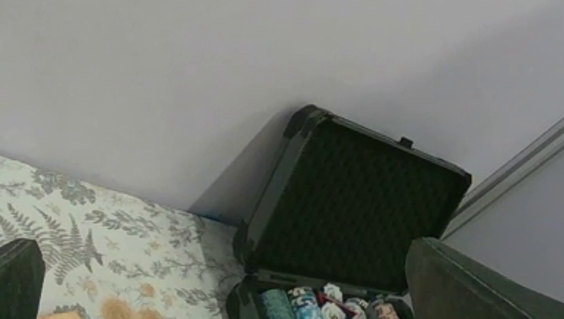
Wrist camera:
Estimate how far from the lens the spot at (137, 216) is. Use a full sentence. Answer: In camera coordinates, the spot at (137, 216) has a depth of 0.772 m.
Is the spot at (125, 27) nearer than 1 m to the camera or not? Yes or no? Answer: yes
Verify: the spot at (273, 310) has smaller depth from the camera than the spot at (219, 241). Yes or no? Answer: yes
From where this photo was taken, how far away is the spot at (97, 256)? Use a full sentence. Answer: The spot at (97, 256) sits 0.684 m from the camera.
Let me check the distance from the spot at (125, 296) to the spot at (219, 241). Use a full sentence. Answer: The actual distance between the spot at (125, 296) and the spot at (219, 241) is close to 0.198 m.
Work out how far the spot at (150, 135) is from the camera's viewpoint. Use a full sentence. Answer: Seen from the camera, the spot at (150, 135) lies at a depth of 0.733 m.
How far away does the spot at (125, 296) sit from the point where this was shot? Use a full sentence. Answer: The spot at (125, 296) appears at a camera distance of 0.673 m.
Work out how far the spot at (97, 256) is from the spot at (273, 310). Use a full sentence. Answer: distance from the spot at (97, 256) to the spot at (273, 310) is roughly 0.211 m
